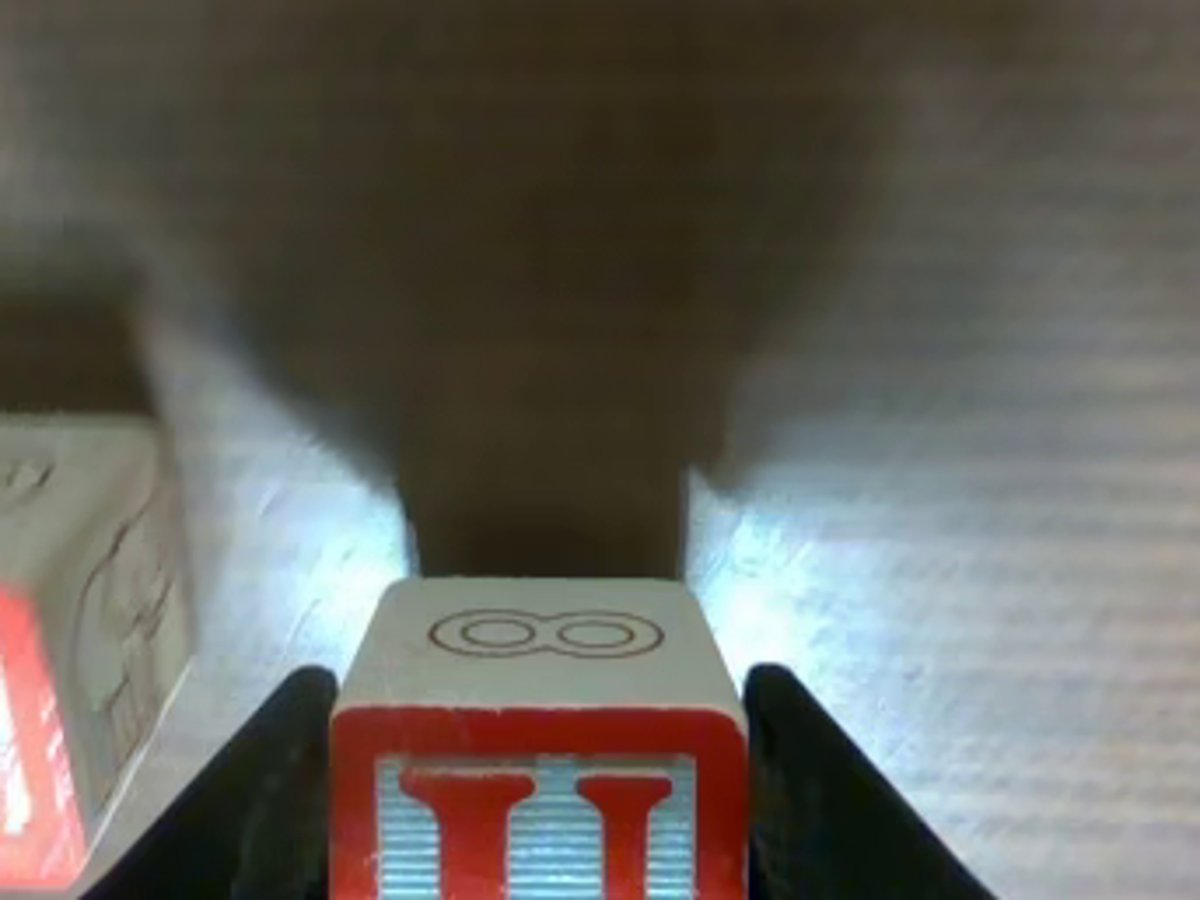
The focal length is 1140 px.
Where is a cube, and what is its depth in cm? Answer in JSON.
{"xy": [537, 719], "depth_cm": 7.6}
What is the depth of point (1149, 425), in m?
0.11
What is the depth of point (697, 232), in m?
0.10
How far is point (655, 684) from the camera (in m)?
0.08
